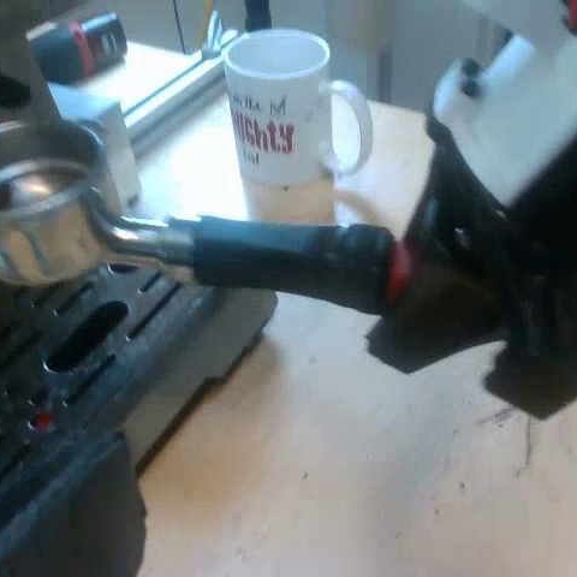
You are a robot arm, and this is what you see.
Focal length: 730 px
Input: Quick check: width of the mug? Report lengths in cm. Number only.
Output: 10.4
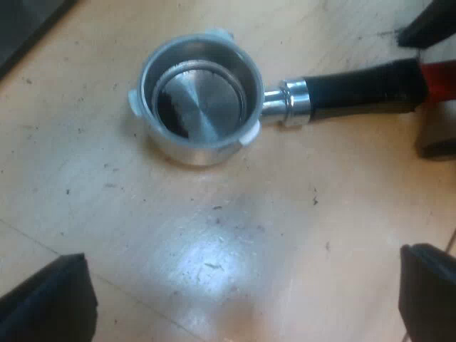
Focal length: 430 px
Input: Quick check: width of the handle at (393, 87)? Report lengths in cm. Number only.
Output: 2.4
